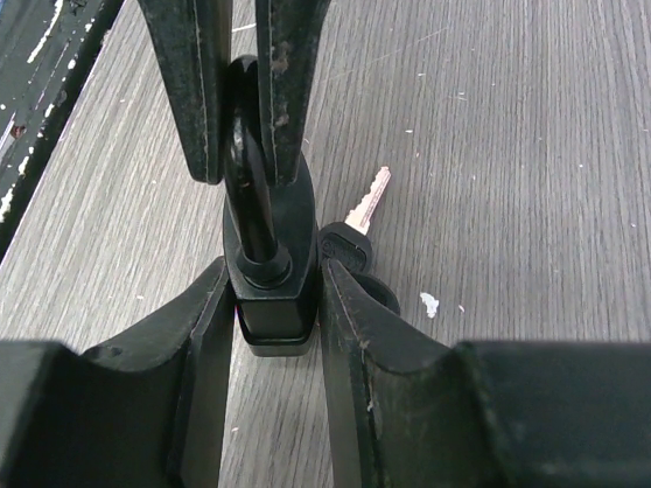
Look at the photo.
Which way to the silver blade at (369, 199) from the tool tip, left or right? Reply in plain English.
Right for the silver blade at (369, 199).
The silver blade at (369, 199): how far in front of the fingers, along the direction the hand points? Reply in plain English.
5.6 centimetres in the pointing direction.
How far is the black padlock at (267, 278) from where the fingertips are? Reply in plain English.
Roughly 3.9 centimetres.
